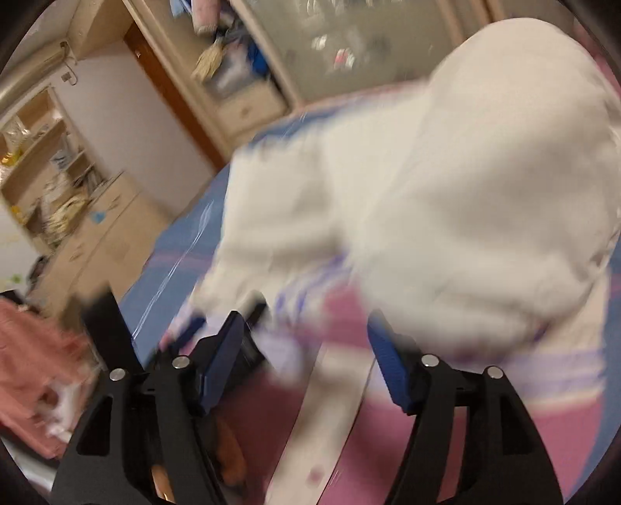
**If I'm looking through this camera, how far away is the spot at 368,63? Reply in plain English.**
About 73.7 centimeters.

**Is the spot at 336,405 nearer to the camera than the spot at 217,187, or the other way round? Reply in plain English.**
That's the spot at 336,405.

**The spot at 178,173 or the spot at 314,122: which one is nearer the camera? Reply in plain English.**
Going with the spot at 314,122.

